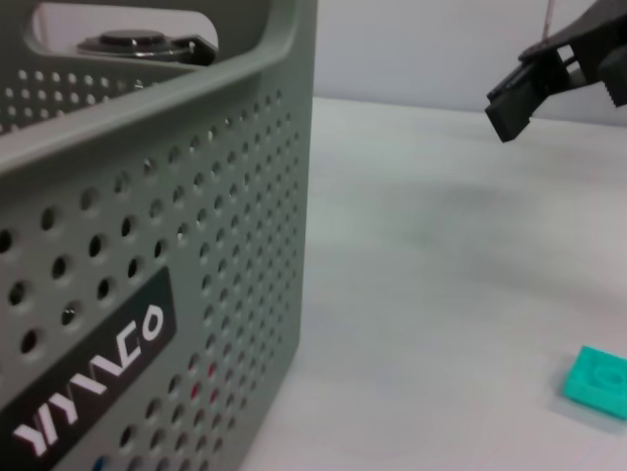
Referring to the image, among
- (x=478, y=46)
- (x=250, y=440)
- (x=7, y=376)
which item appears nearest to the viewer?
(x=7, y=376)

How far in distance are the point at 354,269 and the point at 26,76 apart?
217mm

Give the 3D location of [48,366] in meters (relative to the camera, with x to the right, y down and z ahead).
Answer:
(-0.050, 0.025, 0.117)

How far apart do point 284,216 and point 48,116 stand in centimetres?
17.6

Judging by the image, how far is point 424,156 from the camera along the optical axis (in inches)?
23.35

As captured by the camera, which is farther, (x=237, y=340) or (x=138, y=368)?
(x=237, y=340)

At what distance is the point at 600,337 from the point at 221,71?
0.868 feet

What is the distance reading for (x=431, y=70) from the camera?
767 millimetres

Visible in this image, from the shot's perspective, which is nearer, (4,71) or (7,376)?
(7,376)

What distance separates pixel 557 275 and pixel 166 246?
0.995 ft

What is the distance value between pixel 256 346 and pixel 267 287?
21mm

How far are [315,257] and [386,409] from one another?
0.148 metres

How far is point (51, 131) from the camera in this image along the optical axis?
10.3cm

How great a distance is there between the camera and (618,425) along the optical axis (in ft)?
0.882

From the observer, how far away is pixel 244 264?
0.198 meters

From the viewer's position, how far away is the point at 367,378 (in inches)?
11.57

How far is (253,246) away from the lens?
20.4cm

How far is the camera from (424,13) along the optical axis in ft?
2.443

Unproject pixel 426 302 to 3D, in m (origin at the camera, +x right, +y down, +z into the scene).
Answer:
(0.065, 0.039, 0.356)

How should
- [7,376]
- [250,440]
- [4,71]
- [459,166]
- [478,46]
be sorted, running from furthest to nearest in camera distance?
[478,46], [459,166], [4,71], [250,440], [7,376]

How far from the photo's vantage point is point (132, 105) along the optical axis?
0.393 ft

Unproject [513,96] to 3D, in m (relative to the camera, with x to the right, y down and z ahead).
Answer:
(0.088, -0.061, 0.274)

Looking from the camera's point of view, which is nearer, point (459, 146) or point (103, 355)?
point (103, 355)
